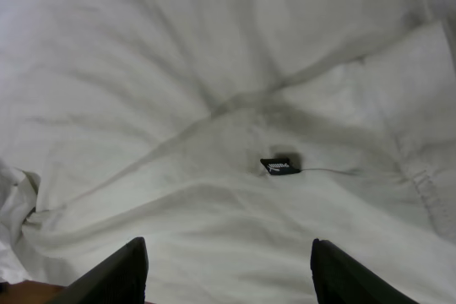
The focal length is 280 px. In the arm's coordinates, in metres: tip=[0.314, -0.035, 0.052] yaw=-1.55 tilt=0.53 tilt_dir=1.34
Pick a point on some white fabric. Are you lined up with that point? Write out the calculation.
White fabric: at (138, 96)
Where the gripper would land: (294, 186)
Offset right in the image ≈ -0.116 m
Offset up in the image ≈ 0.041 m
Image right, in the arm's axes = (cos(yaw), sin(yaw)) = (cos(-1.55), sin(-1.55)) = (0.021, -1.000)
Image up, in the arm's axes = (-sin(yaw), cos(yaw)) = (1.000, 0.021)
Move = offset right · image right + offset up · image up = -0.116 · (0.021, -1.000) + 0.041 · (1.000, 0.021) = (0.039, 0.117) m
Target = tip + move = (0.314, -0.035) + (0.039, 0.117) = (0.353, 0.082) m
Distance to move = √(0.039² + 0.117²) = 0.123 m
Lined up (within 0.02 m)? 0.123 ≥ 0.02, so no
